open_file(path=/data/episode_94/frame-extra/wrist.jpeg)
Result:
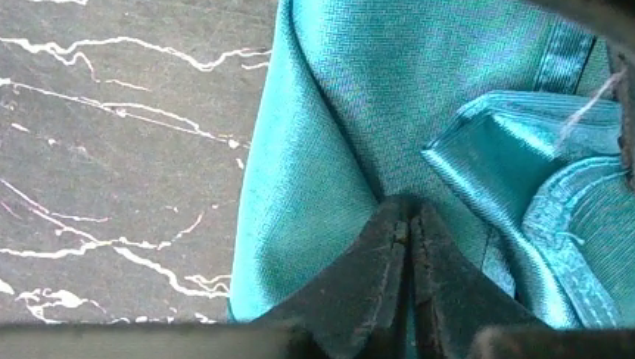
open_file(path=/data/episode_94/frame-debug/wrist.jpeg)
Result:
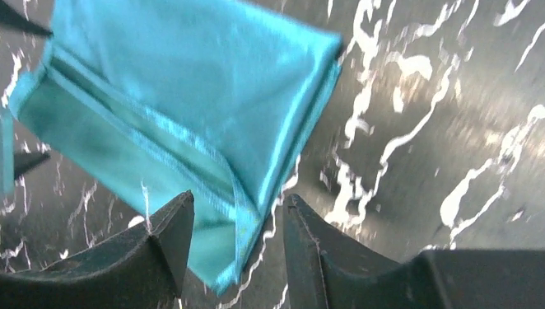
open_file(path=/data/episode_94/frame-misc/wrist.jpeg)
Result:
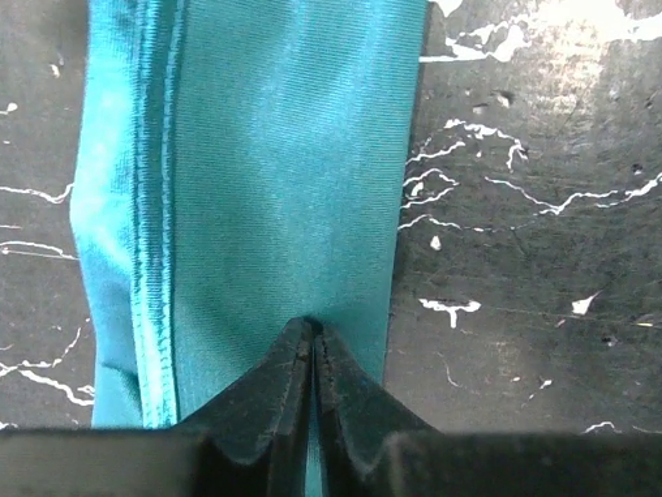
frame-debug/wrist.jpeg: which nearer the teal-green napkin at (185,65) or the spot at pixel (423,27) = The spot at pixel (423,27).
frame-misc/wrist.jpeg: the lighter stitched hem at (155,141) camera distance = 13.6 centimeters.
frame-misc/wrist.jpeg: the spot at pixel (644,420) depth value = 16.1 centimeters.
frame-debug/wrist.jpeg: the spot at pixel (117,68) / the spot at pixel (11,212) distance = 19.9 centimeters.
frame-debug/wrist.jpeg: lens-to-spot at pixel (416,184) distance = 20.6 centimeters.
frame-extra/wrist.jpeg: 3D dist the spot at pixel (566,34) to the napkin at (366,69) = 4.1 centimeters.
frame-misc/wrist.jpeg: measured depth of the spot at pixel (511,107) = 13.8 centimeters.
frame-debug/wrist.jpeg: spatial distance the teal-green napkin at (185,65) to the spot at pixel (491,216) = 21.1 centimeters.
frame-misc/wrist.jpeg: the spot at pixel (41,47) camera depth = 14.8 centimeters.
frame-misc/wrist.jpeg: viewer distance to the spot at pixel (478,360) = 16.1 centimeters.
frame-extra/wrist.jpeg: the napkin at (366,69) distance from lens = 13.0 centimeters.
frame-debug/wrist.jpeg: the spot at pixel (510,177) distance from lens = 19.0 centimeters.
